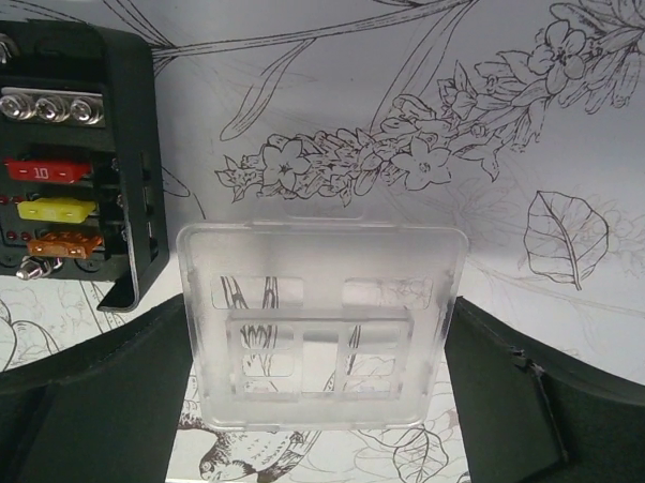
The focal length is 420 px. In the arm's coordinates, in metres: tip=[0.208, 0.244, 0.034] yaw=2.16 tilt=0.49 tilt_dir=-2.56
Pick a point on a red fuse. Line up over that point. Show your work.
Red fuse: at (50, 171)
Going straight down, the gripper lands at: (308, 306)
Offset right in the image ≈ -0.074 m
Offset up in the image ≈ 0.049 m
Image right, in the arm's axes = (cos(yaw), sin(yaw)) = (cos(2.16), sin(2.16)) = (-0.556, 0.831)
Image up, in the arm's axes = (-sin(yaw), cos(yaw)) = (-0.831, -0.556)
Move = offset right * image right + offset up * image up = -0.074 * (-0.556, 0.831) + 0.049 * (-0.831, -0.556) = (0.000, -0.089) m
New position = tip + move = (0.208, 0.244) + (0.000, -0.089) = (0.208, 0.155) m
Length of the move = sqrt(0.000^2 + (-0.089)^2) = 0.089 m
Lined up already (within 0.02 m)? 0.089 >= 0.02, so no
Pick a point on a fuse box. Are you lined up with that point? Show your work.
Fuse box: at (72, 198)
Going straight down, the gripper lands at: (308, 306)
Offset right in the image ≈ -0.075 m
Offset up in the image ≈ 0.039 m
Image right, in the arm's axes = (cos(yaw), sin(yaw)) = (cos(2.16), sin(2.16)) = (-0.556, 0.831)
Image up, in the arm's axes = (-sin(yaw), cos(yaw)) = (-0.831, -0.556)
Move = offset right * image right + offset up * image up = -0.075 * (-0.556, 0.831) + 0.039 * (-0.831, -0.556) = (0.009, -0.084) m
New position = tip + move = (0.208, 0.244) + (0.009, -0.084) = (0.217, 0.160) m
Length of the move = sqrt(0.009^2 + (-0.084)^2) = 0.084 m
Lined up (within 0.02 m)? 0.084 >= 0.02, so no
